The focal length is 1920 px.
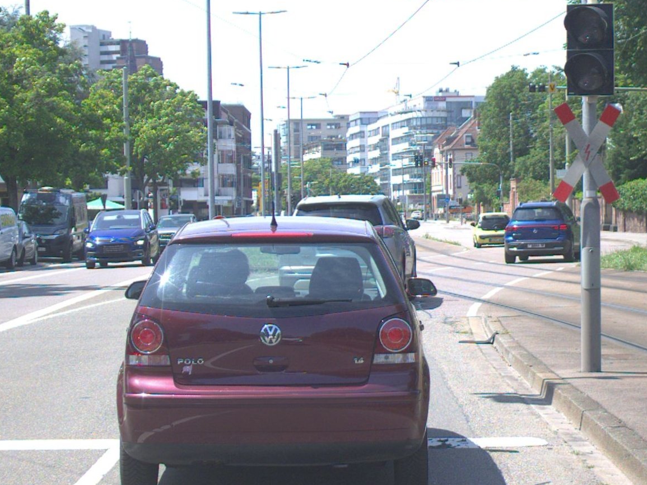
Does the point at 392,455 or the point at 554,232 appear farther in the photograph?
the point at 554,232

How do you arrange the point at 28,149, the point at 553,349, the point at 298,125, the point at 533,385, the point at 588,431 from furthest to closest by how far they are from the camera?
the point at 28,149 → the point at 298,125 → the point at 553,349 → the point at 533,385 → the point at 588,431

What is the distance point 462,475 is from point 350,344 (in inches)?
87.6

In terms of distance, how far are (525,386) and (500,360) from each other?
2.67 metres

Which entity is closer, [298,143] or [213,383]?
[213,383]

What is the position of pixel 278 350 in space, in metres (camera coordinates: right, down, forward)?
(-0.21, 0.51, 9.10)

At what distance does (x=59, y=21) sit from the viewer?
7495 cm

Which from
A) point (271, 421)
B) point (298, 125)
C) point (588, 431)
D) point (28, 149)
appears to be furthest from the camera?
point (28, 149)

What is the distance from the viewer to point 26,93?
6830 cm

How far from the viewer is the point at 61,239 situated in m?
67.6

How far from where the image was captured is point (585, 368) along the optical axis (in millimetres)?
16572

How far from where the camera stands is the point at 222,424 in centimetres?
881

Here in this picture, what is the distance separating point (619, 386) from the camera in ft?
48.6

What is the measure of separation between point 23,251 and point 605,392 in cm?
4401

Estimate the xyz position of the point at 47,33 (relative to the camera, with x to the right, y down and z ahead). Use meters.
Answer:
(-10.77, -8.10, 75.08)

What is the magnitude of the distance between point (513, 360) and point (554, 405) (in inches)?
163

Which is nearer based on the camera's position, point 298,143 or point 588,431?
point 588,431

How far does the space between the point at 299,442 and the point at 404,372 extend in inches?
25.6

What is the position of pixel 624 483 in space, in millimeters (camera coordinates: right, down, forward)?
(1682, 1338, 10685)

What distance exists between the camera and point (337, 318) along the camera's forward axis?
9.29 meters

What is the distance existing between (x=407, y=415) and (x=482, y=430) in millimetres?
4134

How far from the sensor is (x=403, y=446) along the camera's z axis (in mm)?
9225

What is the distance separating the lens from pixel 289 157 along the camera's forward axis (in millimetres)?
54056
